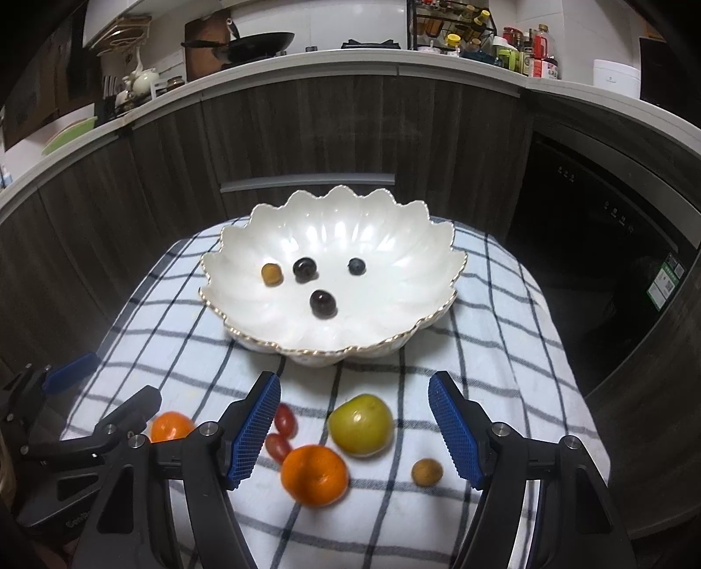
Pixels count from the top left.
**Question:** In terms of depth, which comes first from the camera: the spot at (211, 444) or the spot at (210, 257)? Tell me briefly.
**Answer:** The spot at (211, 444), it seems.

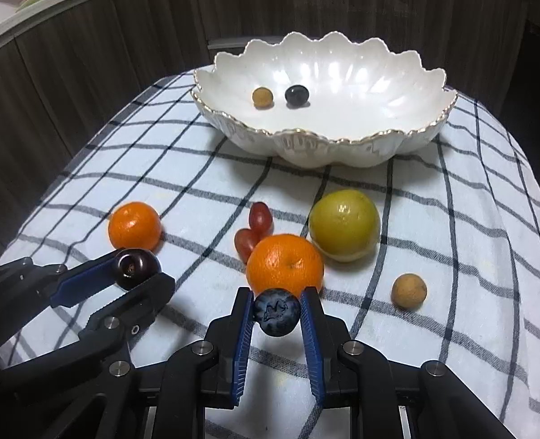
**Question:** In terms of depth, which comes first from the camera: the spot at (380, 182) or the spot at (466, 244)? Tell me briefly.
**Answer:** The spot at (466, 244), it seems.

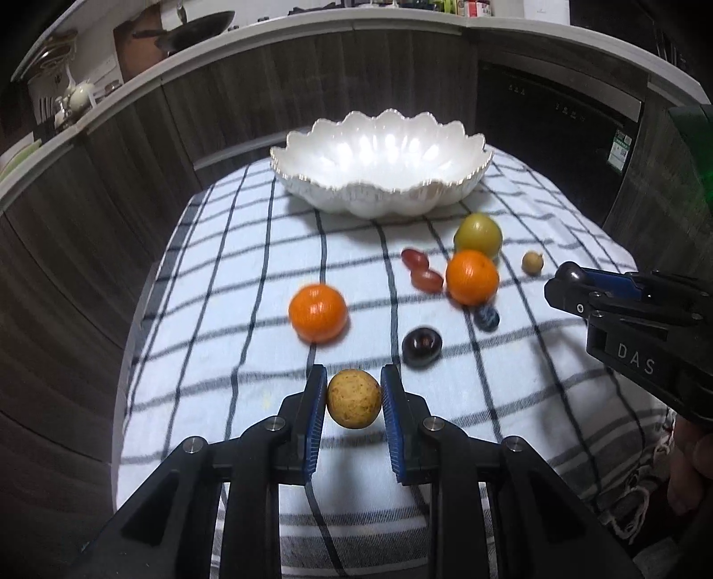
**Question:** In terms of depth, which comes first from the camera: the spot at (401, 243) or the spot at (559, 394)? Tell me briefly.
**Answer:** The spot at (559, 394), it seems.

